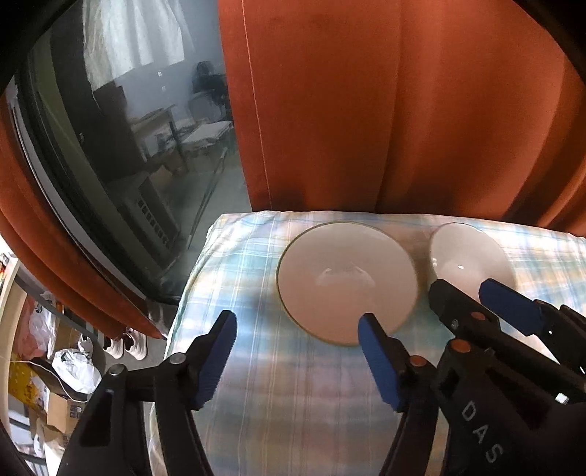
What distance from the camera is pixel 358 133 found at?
22.4cm

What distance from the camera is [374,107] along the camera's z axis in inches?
7.49

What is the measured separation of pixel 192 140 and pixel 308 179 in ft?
5.235

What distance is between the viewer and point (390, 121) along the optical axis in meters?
0.202

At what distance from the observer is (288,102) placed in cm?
22.0

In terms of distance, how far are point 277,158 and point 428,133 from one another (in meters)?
0.207

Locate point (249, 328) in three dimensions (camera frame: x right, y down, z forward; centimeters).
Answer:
(-5.0, 8.0, 23.4)

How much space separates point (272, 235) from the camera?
310mm

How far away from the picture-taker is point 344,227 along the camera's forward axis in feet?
0.744

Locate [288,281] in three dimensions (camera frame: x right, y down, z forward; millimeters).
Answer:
(-7, 23, 199)

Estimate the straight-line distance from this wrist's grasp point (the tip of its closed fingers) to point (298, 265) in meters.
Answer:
0.089

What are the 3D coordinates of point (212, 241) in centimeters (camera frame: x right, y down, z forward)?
(-12.2, -2.0, 31.1)

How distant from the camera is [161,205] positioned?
115.1 centimetres

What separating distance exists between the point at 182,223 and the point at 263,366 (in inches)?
58.11

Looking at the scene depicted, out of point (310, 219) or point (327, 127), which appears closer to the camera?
point (327, 127)

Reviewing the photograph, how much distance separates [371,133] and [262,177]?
17.4 cm

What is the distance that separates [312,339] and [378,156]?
227 mm

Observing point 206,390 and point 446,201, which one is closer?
point 206,390

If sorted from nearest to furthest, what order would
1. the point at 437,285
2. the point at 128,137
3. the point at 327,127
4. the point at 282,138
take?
the point at 437,285 → the point at 327,127 → the point at 282,138 → the point at 128,137

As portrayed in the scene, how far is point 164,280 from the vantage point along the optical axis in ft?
3.667

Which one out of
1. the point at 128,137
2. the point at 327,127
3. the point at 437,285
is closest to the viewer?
the point at 437,285

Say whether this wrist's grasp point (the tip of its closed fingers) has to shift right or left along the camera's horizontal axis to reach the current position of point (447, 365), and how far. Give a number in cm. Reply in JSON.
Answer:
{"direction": "right", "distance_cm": 4.4}

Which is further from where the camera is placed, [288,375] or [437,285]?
[288,375]

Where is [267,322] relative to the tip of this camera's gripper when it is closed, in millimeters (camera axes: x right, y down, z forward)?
(-30, 38, 107)

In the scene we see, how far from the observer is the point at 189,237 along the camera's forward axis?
52.93 inches

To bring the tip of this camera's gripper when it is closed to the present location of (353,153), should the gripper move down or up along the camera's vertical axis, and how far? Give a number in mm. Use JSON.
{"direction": "up", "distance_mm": 159}

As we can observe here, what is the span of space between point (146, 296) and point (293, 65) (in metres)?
1.222
